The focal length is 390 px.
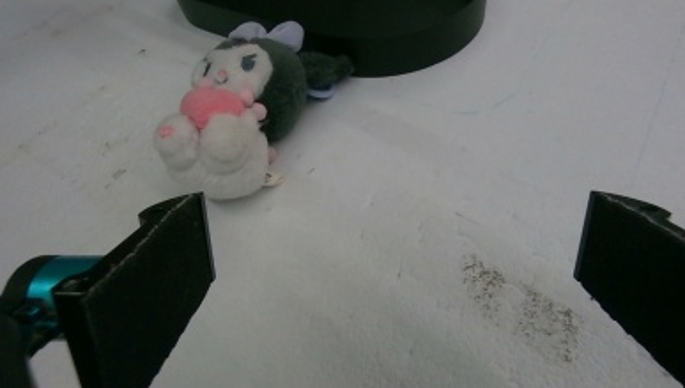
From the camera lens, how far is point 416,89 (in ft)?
0.81

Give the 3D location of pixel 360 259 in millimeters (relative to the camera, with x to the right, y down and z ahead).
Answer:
(9, 31, 183)

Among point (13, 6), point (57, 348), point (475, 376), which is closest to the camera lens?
point (475, 376)

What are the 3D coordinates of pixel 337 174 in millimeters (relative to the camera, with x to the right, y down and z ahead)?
(-3, -11, 216)

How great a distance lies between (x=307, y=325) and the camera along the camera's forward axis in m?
0.17

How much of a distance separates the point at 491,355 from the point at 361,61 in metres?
0.19

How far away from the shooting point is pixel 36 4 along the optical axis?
0.44 meters

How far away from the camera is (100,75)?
12.77 inches

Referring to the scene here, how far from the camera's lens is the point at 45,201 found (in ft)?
0.80

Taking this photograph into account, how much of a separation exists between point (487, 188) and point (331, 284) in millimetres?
92

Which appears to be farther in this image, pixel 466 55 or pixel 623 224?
pixel 466 55

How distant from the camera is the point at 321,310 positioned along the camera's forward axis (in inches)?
6.75

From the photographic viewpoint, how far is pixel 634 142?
19.5cm

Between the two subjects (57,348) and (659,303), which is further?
(57,348)

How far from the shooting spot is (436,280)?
17.0cm

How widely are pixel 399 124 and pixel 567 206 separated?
0.330 feet

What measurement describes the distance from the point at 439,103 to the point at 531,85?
5.7 centimetres
